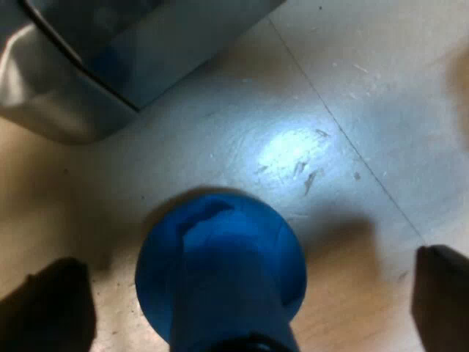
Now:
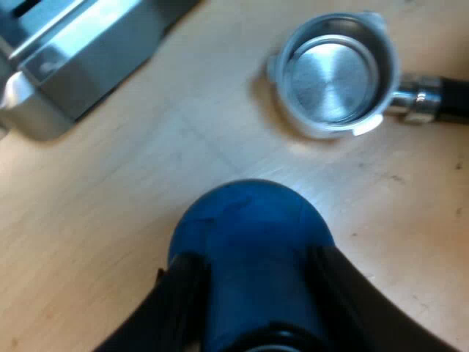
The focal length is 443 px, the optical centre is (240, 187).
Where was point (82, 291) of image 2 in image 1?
out of view
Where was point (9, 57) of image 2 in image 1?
out of view
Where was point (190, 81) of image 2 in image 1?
[339, 27]
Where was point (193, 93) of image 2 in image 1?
[341, 52]
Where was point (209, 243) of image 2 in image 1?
moved
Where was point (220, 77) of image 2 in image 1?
[395, 25]
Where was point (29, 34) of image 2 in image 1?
out of view
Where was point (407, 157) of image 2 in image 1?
out of view
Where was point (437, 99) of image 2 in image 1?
out of view
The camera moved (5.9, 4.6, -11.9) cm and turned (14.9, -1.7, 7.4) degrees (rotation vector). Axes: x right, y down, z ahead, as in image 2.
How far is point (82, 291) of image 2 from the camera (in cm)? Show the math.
Same point in image 1: out of view, so can't triangulate
Depth by eye ~ 24.4 cm
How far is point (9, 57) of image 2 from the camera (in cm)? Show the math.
Same point in image 1: out of view, so can't triangulate
Depth by eye ~ 19.9 cm
